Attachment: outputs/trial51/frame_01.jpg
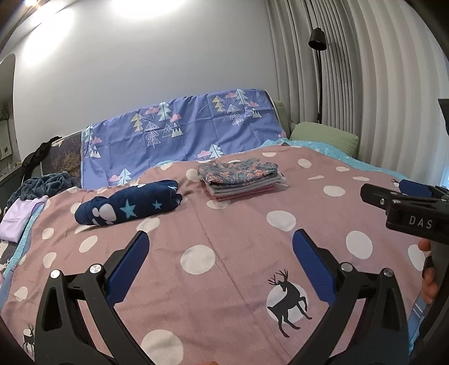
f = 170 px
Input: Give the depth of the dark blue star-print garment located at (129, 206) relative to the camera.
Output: roughly 465 millimetres
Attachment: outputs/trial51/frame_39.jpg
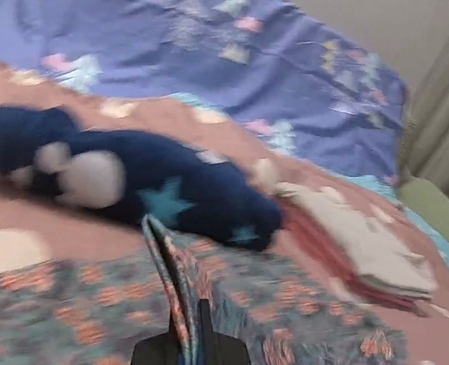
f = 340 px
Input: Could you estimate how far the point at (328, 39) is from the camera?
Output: roughly 1086 millimetres
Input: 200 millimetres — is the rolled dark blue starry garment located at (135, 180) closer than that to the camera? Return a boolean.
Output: false
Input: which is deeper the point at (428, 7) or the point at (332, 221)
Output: the point at (428, 7)
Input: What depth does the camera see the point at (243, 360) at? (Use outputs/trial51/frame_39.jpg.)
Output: roughly 84 millimetres
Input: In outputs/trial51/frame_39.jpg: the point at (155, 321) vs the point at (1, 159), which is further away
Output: the point at (1, 159)
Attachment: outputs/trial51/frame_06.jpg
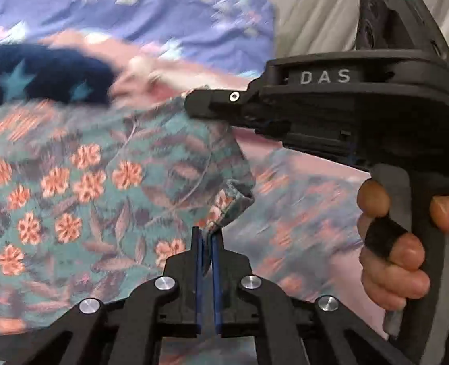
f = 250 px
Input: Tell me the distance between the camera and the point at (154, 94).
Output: roughly 503 millimetres
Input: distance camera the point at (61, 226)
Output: roughly 139 millimetres
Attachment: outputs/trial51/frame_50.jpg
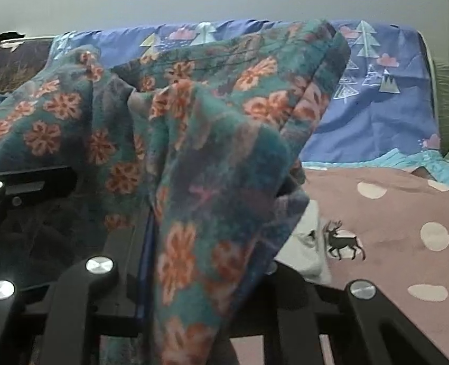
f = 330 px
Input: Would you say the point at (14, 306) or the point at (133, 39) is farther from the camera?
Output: the point at (133, 39)
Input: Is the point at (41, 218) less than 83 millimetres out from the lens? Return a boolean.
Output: false
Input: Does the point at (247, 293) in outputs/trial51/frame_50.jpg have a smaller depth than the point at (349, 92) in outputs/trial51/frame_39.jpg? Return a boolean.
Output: true
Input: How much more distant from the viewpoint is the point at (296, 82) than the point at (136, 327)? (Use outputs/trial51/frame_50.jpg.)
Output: roughly 26 millimetres
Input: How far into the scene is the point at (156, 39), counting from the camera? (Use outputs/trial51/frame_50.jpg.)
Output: roughly 1067 millimetres
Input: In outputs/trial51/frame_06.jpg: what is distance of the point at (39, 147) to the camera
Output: roughly 180 millimetres
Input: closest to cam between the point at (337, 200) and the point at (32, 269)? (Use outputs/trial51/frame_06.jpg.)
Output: the point at (32, 269)
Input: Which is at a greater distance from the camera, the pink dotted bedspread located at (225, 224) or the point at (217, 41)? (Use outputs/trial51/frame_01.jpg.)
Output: the point at (217, 41)
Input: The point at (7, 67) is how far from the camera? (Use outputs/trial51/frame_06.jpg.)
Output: roughly 192 millimetres
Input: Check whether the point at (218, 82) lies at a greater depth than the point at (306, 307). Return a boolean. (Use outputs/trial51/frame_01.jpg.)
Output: true
